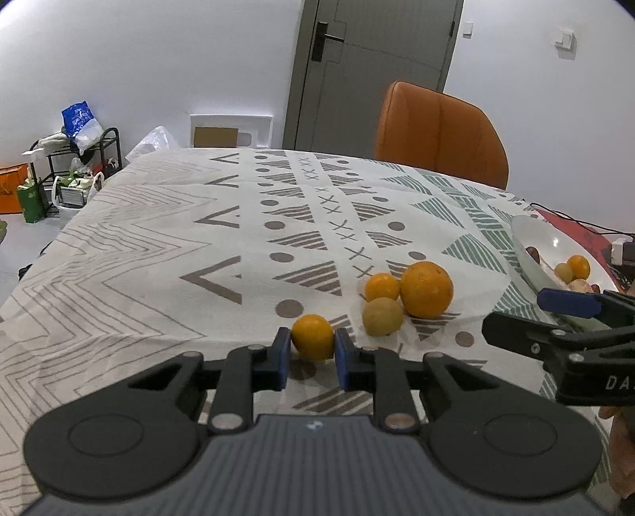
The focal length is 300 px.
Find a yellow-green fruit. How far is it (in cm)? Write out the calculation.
Location: (383, 316)
Endpoints: (380, 298), (385, 336)
Size in the image = sqrt((385 - 380)**2 + (336 - 298)**2) = 38 px
Actual size ~ 2.5 cm
Distance = focal length * actual size / size in the image = 300 * 2.5 / 38 = 19.7 cm
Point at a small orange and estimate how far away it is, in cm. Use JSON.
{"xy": [314, 336], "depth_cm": 14.7}
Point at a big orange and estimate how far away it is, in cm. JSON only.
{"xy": [427, 290], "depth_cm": 19.3}
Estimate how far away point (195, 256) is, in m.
0.216
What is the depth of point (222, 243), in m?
0.234
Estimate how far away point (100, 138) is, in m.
1.220
